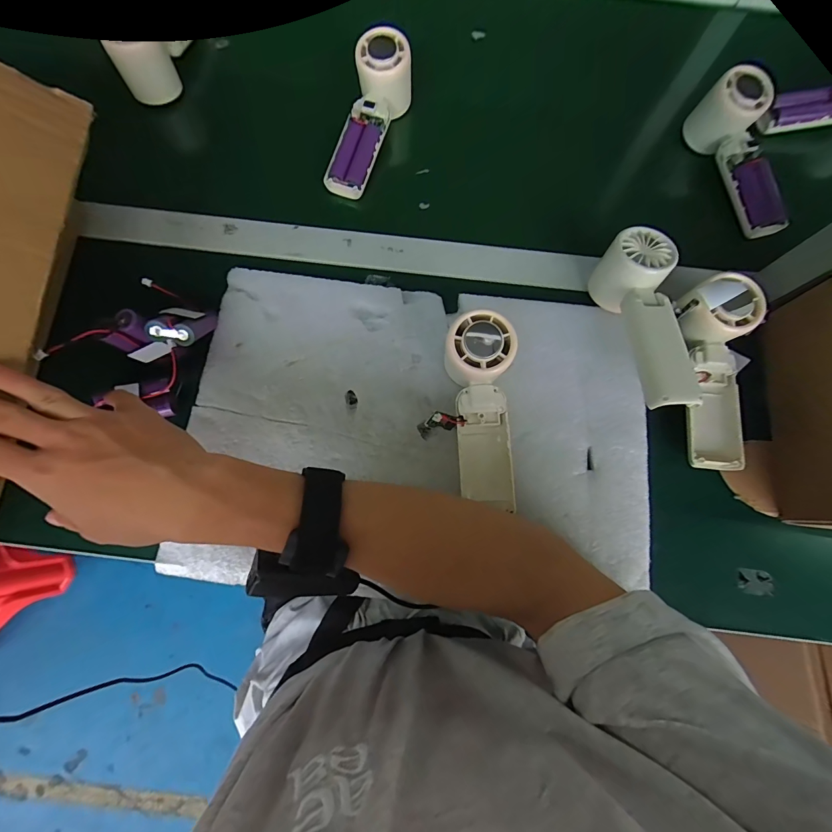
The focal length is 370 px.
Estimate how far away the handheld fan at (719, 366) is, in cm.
32.5
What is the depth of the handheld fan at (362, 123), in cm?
40.2
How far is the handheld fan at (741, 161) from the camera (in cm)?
39.7
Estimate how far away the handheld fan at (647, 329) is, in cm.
32.5
